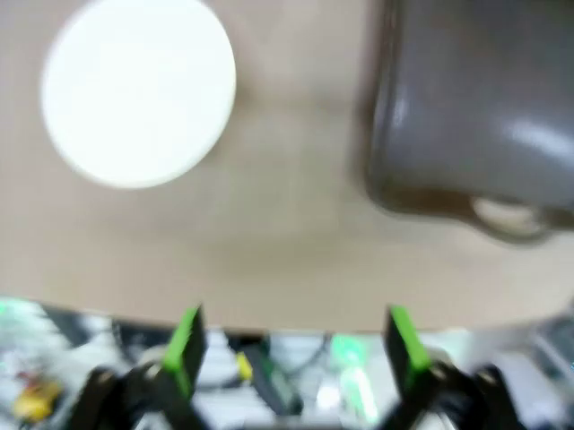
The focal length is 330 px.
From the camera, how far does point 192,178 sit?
220mm

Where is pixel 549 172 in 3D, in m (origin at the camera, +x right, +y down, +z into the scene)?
(0.238, -0.046, 0.231)

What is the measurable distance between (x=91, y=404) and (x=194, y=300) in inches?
7.53

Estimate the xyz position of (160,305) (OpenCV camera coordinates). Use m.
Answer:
(-0.112, 0.071, 0.258)

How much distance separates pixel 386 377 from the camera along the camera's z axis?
41.7 cm

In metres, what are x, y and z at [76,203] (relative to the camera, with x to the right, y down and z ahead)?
(-0.170, -0.015, 0.220)

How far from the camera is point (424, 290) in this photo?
27.0cm

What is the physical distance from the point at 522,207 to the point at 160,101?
29.4 centimetres

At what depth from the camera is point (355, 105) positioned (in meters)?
0.207

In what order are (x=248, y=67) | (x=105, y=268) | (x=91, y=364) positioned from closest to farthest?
(x=248, y=67) < (x=105, y=268) < (x=91, y=364)

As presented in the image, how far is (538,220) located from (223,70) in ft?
0.938

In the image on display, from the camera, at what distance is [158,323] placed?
268mm

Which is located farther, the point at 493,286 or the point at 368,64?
the point at 493,286

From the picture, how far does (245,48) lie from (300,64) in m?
0.037

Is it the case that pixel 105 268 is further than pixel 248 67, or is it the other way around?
pixel 105 268

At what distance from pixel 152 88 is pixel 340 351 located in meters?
0.440

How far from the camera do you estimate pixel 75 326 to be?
0.420m

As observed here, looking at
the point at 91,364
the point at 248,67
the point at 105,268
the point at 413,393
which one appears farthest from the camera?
the point at 91,364

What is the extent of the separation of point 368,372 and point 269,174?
0.363 m

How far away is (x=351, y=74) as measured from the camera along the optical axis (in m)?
0.199

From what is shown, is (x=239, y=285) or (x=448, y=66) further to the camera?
(x=239, y=285)

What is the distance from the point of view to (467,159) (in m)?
0.222

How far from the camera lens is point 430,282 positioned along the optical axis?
0.268 metres
